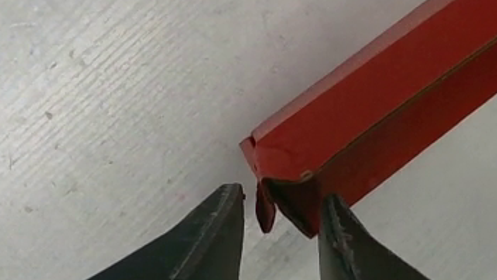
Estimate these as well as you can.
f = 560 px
left or right for the red box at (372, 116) Right.
How far ahead along the tool axis is the red box from the TCP? 18 millimetres.
